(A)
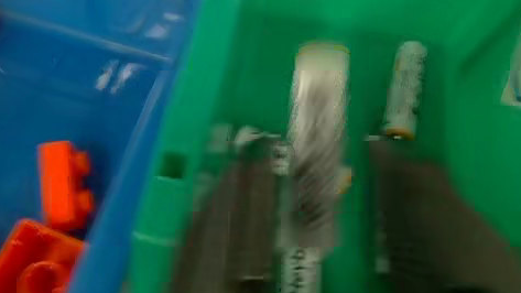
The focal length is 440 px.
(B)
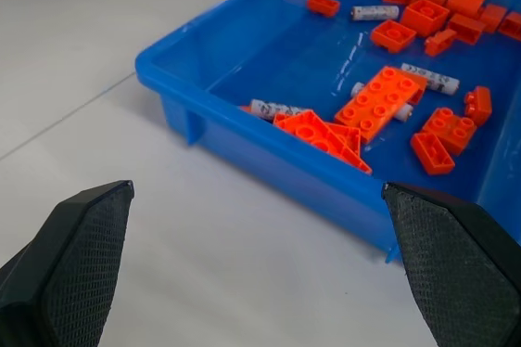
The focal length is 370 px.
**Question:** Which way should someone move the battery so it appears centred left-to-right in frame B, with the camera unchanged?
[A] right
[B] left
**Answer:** B

